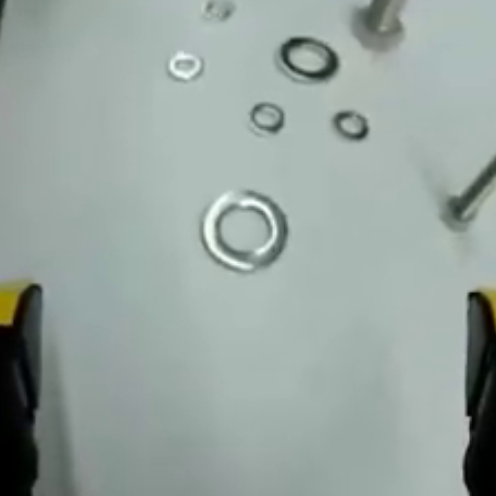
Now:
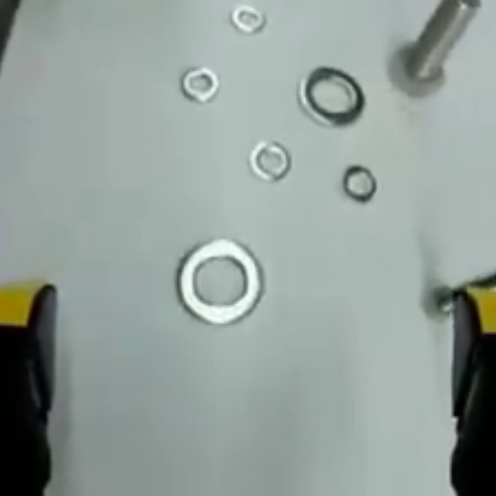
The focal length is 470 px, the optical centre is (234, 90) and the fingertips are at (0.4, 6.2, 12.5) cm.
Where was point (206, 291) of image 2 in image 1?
[231, 239]
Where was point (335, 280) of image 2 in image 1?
[350, 209]
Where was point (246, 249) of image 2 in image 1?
[262, 196]
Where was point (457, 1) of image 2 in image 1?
out of view
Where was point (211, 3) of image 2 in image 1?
[182, 0]
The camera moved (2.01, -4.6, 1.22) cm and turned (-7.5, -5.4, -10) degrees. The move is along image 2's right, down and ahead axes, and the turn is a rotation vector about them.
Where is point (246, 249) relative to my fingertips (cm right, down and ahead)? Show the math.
In image 1: (262, 196)
Lens distortion: small
Without the rotation = (262, 196) rotated by (7.5, 5.4, 10) degrees = (292, 141)
Shift in y = 141 - 249 = -108 px
Pixels from centre = 141 - 90 = 51 px
Depth = (focal length × move down - pixels from centre × move ahead) / shift = (470 × (-4.6) - 51 × 1.22) / (-108) = (-2162 - 62.22) / (-108) = -2224.22 / (-108) = 20.6 cm
Right of the camera ≈ 0.6 cm
Down from the camera ≈ 7.2 cm
From the fingertips = (right, down, depth) - fingertips = (0.6, 7.2, 20.6) - (0.4, 6.2, 12.5) = (0.2, 1.0, 8.1) cm
If I closed now, would that point be between the fingertips? no
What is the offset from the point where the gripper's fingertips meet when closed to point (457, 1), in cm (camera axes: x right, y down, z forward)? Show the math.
In image 1: out of view, so can't triangulate
Estimated depth ≈ 20.6 cm
Right of the camera ≈ 10.7 cm
Down from the camera ≈ -4.3 cm
From the fingertips = (right, down, depth) - fingertips = (10.7, -4.3, 20.6) - (0.4, 6.2, 12.5) = (10.3, -10.5, 8.1) cm
If I closed now, would that point be between the fingertips? no
